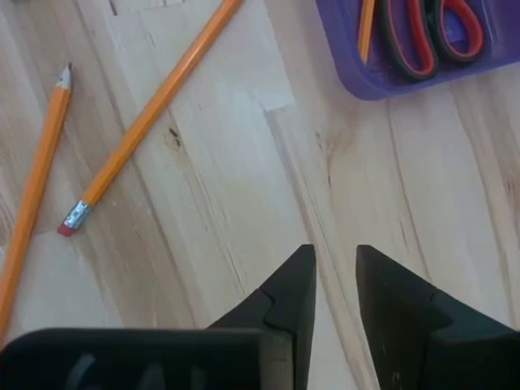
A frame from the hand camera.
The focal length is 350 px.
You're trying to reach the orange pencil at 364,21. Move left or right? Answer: Going by the photo, right.
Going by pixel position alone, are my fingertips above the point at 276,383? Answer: Yes.
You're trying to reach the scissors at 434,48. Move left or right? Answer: Going by the photo, right.
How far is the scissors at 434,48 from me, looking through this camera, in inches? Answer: Close to 8.9 inches.
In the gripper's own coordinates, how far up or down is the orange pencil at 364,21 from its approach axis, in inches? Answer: Around 3.2 inches up, I think.
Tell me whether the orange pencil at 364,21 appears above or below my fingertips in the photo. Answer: The orange pencil at 364,21 appears above the fingertips in the photo.
